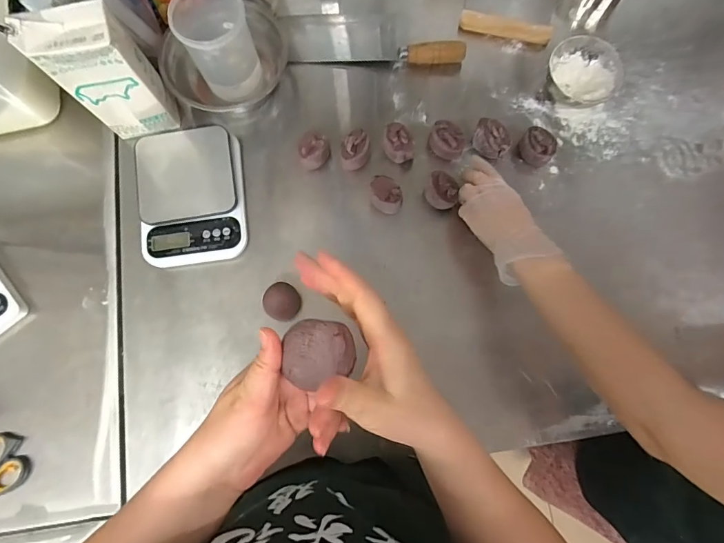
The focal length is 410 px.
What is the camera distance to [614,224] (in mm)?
613

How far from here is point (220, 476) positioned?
28.4 centimetres

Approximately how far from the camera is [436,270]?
625 millimetres

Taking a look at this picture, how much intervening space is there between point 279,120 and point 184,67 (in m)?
0.160

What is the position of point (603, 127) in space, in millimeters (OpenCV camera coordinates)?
(379, -225, 640)

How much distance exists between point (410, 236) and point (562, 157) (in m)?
0.271

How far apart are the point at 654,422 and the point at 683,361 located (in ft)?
1.056

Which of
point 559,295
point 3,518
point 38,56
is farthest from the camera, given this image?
point 3,518

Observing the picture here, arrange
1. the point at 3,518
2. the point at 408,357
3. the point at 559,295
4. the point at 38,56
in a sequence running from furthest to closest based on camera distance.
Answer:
1. the point at 3,518
2. the point at 38,56
3. the point at 559,295
4. the point at 408,357

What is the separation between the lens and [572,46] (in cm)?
62.2

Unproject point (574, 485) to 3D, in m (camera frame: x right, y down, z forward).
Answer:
(0.419, 0.421, 0.815)

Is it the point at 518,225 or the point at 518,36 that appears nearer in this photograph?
the point at 518,225

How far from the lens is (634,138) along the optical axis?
2.084ft

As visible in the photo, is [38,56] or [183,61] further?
[183,61]

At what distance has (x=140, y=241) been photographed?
0.605 meters

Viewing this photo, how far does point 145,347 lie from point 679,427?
0.617 metres

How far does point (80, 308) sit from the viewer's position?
1.968ft

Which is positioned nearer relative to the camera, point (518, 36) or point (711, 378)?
point (711, 378)

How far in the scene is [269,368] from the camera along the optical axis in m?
0.279

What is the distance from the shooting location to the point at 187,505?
0.285 metres

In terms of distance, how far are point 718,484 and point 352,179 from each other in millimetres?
541

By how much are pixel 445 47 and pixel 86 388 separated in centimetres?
72.5

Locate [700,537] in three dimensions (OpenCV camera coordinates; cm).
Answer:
(38.7, 30.3, 47.0)
